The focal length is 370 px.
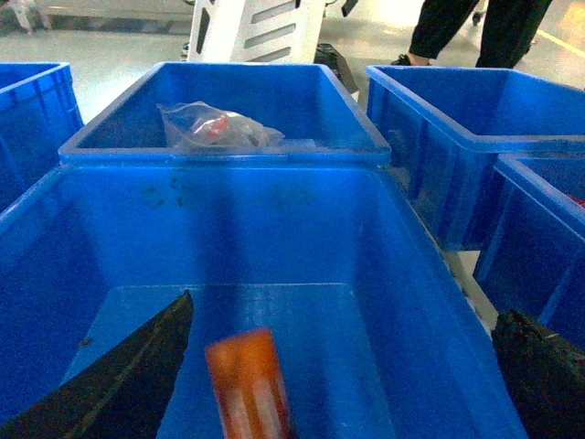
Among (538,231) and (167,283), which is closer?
(538,231)

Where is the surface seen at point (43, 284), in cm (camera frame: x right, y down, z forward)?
(-22.1, 4.9, 31.5)

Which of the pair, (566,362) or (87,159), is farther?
(87,159)

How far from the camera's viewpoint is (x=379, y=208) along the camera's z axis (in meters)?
0.35

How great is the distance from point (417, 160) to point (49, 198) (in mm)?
474

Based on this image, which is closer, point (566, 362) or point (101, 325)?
point (566, 362)

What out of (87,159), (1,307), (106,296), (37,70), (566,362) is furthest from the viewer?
(37,70)

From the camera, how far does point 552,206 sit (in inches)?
13.14

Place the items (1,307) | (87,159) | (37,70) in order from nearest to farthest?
(1,307) < (87,159) < (37,70)

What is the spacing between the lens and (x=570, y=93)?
672 mm

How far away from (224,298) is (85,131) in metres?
0.25

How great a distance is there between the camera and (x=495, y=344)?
99 mm

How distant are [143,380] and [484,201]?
0.47m

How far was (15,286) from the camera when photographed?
0.28 metres

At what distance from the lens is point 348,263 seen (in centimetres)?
43.4

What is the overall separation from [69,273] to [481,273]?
0.46m

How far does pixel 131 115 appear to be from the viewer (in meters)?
0.55

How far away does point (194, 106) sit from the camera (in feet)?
1.99

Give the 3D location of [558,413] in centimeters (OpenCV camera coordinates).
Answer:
(5.3, 3.8, 7.4)

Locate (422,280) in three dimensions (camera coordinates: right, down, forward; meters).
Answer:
(0.086, 0.037, 0.257)

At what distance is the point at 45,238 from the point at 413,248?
309 mm

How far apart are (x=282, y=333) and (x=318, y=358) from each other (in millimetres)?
48

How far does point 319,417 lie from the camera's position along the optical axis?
0.33m
